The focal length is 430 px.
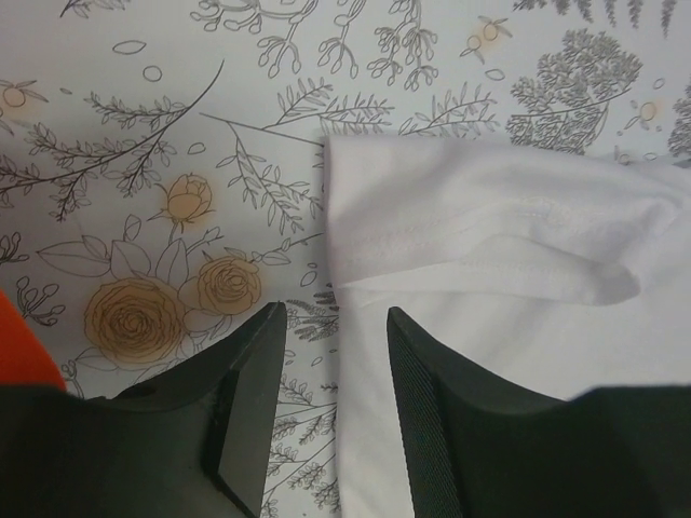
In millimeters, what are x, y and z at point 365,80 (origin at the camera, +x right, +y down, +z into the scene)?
(12, -75, 174)

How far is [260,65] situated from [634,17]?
0.574 ft

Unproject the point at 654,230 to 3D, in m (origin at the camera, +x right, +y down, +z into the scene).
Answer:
(0.158, -0.016, 0.208)

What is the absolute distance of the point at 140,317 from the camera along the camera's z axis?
6.89 inches

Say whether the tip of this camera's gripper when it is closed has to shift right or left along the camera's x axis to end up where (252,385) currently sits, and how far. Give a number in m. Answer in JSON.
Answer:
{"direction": "left", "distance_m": 0.018}

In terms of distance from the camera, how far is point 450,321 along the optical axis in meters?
0.206

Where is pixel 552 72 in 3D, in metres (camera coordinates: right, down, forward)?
(0.099, -0.087, 0.192)

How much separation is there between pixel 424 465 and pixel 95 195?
0.492 feet

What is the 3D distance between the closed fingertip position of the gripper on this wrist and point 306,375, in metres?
0.061

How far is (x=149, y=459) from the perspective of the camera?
52 millimetres

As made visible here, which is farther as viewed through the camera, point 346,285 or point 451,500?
point 346,285

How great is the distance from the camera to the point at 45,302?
16.5cm

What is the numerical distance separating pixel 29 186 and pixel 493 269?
0.640 feet

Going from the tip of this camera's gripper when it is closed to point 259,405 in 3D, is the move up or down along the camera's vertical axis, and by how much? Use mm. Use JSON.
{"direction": "down", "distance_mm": 17}

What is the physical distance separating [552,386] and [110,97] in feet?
0.833

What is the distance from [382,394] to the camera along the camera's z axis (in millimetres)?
209

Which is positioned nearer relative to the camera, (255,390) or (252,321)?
(255,390)

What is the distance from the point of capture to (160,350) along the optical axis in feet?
0.590

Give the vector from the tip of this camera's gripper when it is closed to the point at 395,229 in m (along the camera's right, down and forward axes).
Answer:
(0.026, -0.032, 0.029)

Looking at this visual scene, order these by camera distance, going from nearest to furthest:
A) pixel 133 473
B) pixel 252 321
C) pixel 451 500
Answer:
pixel 133 473, pixel 451 500, pixel 252 321

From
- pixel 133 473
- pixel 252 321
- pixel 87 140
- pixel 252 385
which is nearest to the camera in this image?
pixel 133 473

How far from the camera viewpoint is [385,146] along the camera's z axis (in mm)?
176

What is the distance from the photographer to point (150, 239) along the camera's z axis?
16.9 centimetres

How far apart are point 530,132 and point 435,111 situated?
1.93 inches

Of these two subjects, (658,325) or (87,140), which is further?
(658,325)

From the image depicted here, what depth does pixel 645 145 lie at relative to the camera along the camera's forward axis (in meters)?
0.212

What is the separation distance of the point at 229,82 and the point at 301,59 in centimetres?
3.0
